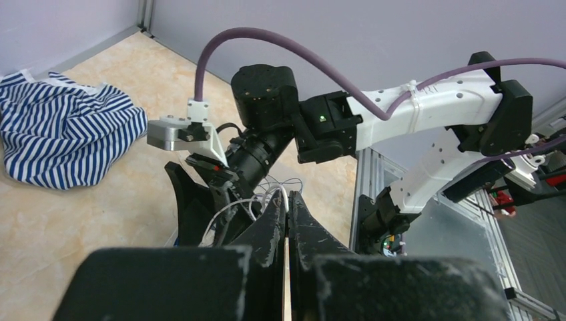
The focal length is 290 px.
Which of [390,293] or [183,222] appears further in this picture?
[183,222]

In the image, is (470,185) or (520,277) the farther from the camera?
(520,277)

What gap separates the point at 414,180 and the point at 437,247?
358 millimetres

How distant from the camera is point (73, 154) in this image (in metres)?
0.470

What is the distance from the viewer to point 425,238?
786 mm

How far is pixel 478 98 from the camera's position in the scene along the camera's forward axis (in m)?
0.354

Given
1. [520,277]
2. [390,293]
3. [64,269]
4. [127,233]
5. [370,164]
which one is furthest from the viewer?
[520,277]

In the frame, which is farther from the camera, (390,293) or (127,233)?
(127,233)

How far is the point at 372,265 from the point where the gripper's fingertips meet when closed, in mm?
117

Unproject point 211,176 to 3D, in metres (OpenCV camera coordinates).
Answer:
(-0.079, 0.017, 0.299)

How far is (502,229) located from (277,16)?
9.576ft

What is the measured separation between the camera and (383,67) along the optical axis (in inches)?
29.48

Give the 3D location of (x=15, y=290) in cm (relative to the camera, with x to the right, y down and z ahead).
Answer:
(-34.2, 16.3, 35.9)

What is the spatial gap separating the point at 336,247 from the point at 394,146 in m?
0.888

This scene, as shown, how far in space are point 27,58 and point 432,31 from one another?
0.840 m

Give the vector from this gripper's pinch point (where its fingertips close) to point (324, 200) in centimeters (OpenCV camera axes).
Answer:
(8.8, 7.7, 55.1)

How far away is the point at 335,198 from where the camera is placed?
72.3 centimetres

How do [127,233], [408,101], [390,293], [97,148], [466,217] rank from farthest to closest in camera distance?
1. [466,217]
2. [97,148]
3. [127,233]
4. [408,101]
5. [390,293]

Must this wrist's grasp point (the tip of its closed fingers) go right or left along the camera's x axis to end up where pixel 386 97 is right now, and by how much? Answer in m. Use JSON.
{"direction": "right", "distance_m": 0.125}

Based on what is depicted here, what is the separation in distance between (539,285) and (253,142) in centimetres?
308.2

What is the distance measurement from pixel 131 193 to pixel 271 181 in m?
0.282

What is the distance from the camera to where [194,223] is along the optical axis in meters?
0.344

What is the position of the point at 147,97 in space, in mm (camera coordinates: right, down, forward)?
(-313, -141, 639)

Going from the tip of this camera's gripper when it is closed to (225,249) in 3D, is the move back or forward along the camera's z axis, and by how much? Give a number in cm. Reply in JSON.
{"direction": "back", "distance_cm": 11.5}

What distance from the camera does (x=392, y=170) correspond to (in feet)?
2.982

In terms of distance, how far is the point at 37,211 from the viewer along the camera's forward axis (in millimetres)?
417

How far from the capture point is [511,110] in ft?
1.171
